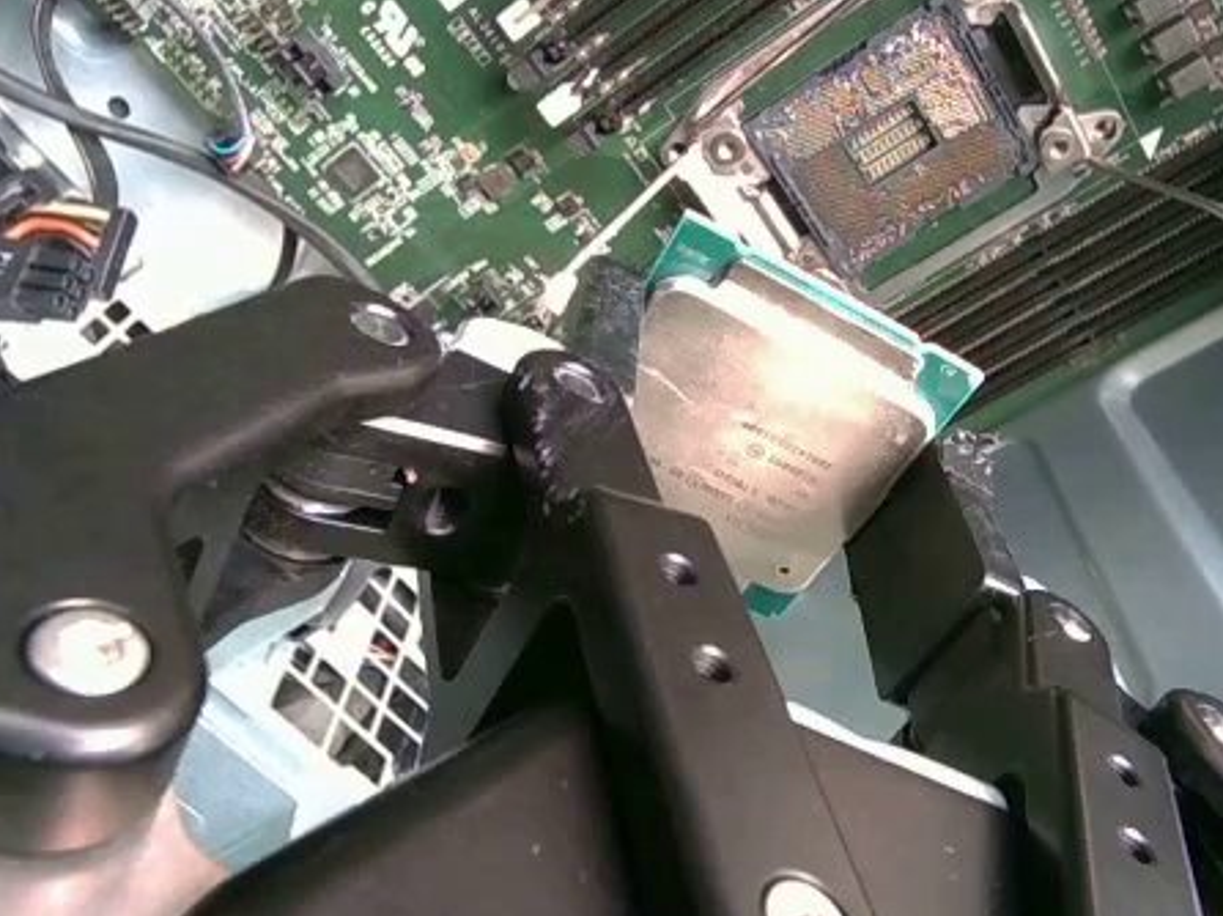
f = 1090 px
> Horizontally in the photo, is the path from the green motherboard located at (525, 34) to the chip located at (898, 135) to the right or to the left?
Right.
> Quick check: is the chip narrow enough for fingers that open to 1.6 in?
No.
